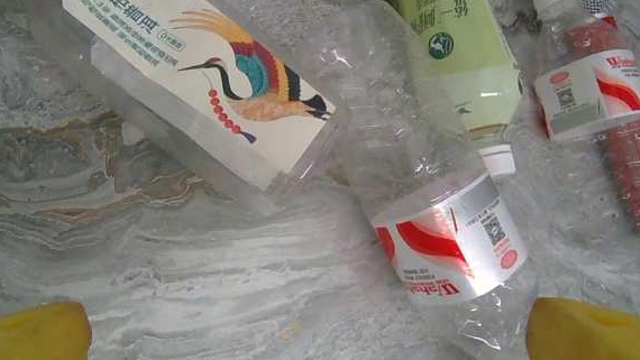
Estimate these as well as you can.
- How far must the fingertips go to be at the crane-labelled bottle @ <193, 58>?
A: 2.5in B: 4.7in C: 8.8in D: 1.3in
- B
